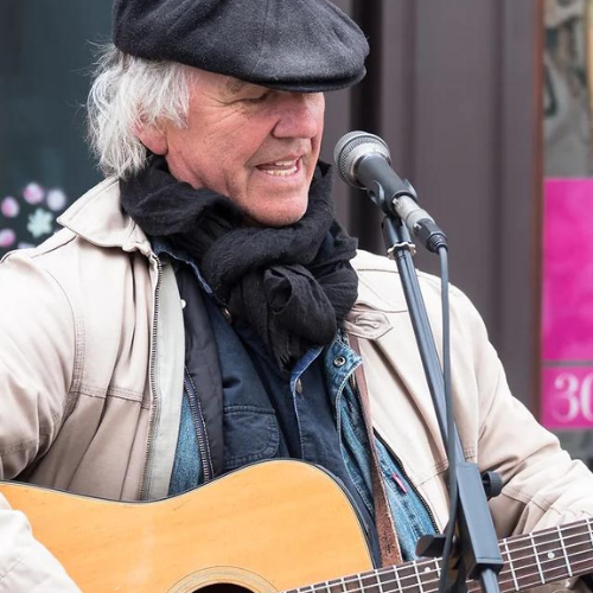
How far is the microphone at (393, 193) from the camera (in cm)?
469.1
